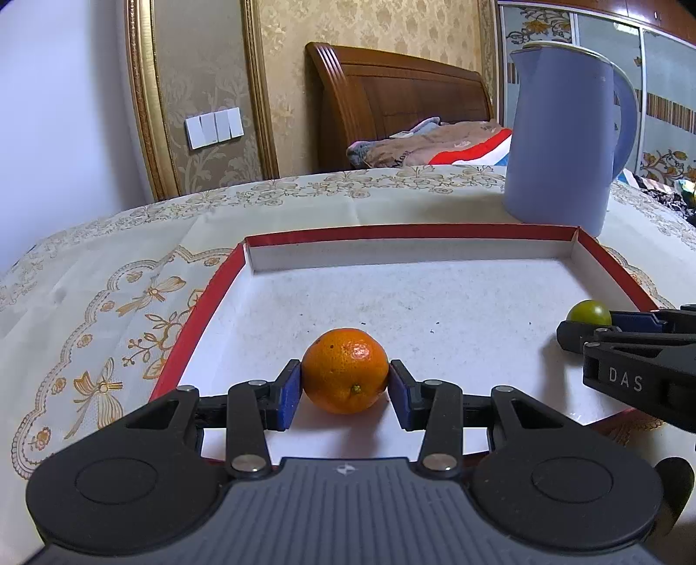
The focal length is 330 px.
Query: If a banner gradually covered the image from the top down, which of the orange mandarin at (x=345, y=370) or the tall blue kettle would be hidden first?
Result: the tall blue kettle
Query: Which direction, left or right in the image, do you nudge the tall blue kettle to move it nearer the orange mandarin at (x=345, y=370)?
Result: left
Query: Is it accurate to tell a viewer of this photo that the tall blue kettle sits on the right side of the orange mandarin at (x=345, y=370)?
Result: yes
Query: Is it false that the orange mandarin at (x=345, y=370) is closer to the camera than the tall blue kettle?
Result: no
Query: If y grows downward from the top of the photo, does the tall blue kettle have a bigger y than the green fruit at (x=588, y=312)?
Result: no
